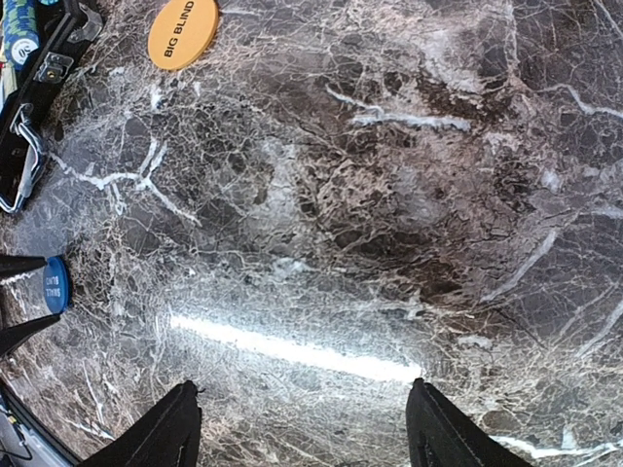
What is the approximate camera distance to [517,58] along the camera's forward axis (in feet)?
0.34

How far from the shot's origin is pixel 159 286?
18.0 cm

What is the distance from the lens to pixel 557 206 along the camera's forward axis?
0.344 ft

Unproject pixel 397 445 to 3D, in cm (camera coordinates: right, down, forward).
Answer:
(4.8, 10.6, 14.0)

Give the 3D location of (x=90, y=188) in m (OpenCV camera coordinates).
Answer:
(-0.145, -0.031, 0.195)

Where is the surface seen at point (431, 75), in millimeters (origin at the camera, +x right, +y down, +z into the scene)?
(52, -63, 116)

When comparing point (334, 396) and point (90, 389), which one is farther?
point (90, 389)

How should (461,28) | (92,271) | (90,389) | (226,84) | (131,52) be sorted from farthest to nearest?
(90,389)
(92,271)
(131,52)
(226,84)
(461,28)

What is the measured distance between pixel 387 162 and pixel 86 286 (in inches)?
8.72

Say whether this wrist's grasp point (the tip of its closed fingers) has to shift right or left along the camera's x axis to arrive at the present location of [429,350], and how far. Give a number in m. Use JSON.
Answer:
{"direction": "right", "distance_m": 0.054}

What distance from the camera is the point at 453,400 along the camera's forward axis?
128mm

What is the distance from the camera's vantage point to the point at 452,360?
12.7cm

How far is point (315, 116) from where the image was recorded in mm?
136

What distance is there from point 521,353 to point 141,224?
0.674 ft

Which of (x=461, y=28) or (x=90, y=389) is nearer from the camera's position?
(x=461, y=28)

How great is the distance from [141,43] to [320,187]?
5.80 inches

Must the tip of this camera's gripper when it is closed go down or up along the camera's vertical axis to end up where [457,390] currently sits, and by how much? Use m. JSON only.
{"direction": "down", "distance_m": 0.018}

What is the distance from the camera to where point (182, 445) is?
79mm

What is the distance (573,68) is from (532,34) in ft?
0.07

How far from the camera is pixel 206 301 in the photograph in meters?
0.17

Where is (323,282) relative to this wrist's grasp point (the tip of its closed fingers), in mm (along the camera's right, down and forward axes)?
(9, -31, 50)

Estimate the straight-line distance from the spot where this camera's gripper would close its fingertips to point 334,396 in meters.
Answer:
0.06

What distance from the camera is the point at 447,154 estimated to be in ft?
0.39

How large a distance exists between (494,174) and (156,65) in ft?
0.60

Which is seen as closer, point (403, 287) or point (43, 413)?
point (403, 287)

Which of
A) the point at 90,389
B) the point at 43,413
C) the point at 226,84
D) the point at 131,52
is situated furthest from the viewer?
the point at 43,413

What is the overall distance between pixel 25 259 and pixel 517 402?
0.33 meters
